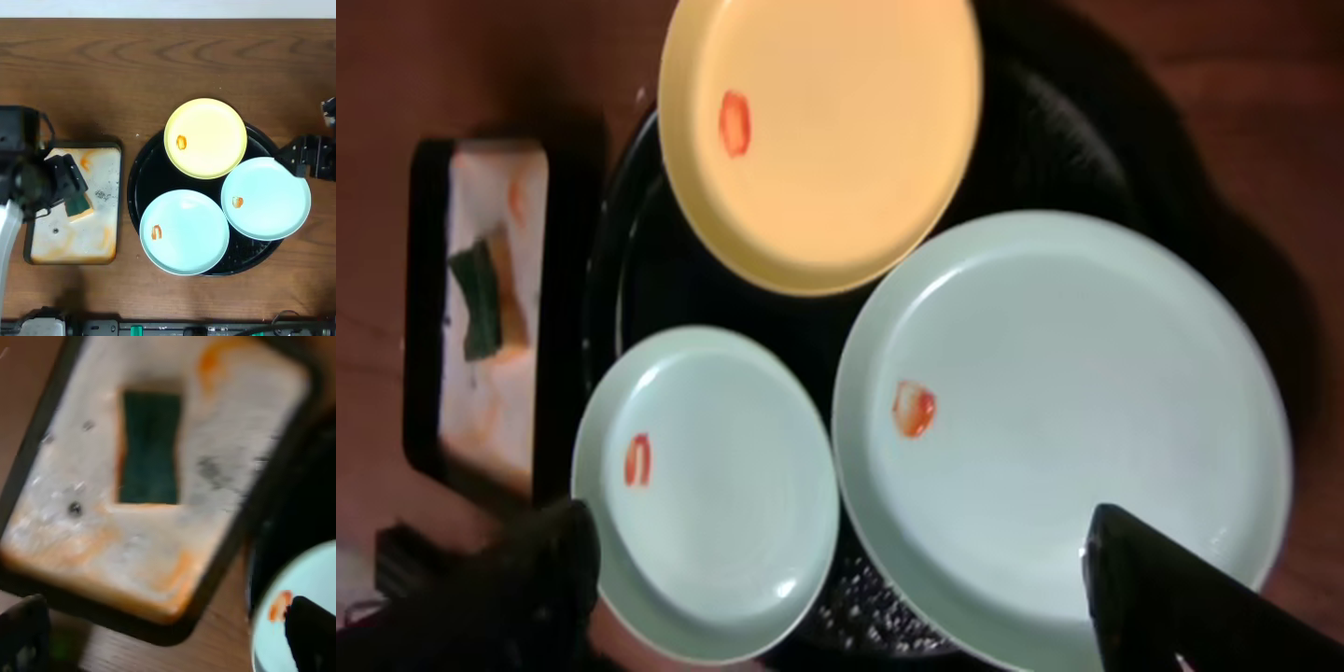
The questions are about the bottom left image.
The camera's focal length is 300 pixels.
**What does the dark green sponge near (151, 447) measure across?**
The dark green sponge near (151, 447) has a width of 3.9 cm.

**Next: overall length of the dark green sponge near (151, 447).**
Physically, the dark green sponge near (151, 447) is about 8.9 cm in length.

